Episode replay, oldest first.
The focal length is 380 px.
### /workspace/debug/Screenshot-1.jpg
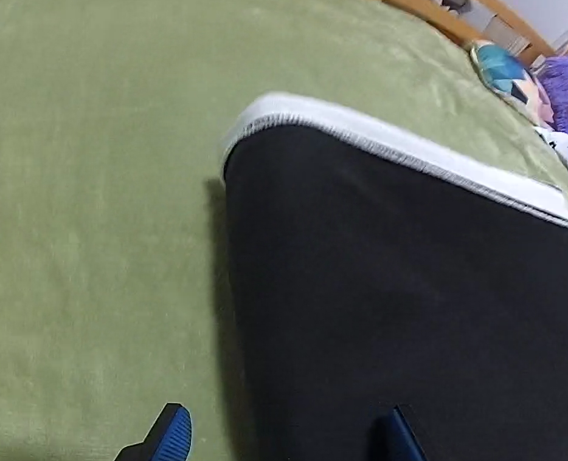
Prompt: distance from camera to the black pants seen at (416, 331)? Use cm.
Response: 15.9 centimetres

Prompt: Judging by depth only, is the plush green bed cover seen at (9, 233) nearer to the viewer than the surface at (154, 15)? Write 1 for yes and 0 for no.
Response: 1

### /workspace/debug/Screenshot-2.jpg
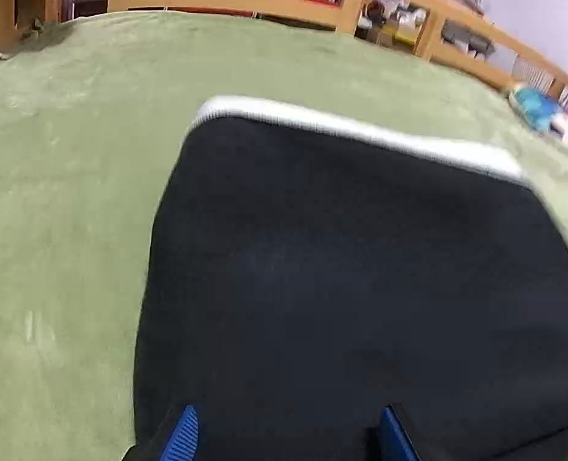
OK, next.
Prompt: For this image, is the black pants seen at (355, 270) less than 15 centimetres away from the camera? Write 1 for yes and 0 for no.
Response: 0

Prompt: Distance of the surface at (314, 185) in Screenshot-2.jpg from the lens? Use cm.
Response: 23.0 centimetres

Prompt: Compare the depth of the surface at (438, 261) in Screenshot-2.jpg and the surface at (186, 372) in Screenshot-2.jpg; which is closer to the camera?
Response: the surface at (186, 372) in Screenshot-2.jpg

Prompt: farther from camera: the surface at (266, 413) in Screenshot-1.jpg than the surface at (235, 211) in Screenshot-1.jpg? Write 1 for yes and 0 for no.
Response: 0

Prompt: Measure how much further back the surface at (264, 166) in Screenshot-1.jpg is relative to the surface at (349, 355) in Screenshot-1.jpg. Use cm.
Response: 4.8 centimetres

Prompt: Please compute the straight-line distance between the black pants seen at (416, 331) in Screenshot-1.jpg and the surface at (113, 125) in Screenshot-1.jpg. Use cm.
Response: 23.2 centimetres

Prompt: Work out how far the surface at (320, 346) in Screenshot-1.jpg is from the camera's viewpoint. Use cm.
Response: 13.9 centimetres

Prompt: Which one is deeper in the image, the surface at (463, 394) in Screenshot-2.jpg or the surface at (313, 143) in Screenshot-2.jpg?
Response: the surface at (313, 143) in Screenshot-2.jpg

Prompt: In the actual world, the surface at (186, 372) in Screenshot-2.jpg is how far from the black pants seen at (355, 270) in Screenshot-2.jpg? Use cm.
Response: 10.1 centimetres

